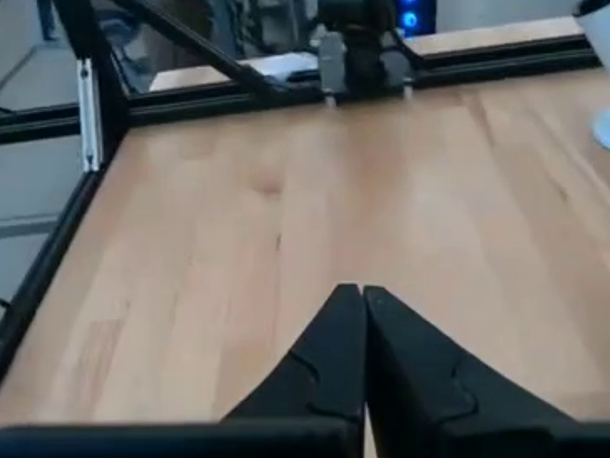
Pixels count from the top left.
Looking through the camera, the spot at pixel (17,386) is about 45.2 centimetres away.
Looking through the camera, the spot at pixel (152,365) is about 44.7 centimetres away.
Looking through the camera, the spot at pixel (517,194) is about 54.6 centimetres away.
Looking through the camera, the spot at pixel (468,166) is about 59.6 centimetres away.
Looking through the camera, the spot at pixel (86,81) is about 71.2 centimetres away.
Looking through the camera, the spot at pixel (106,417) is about 41.5 centimetres away.
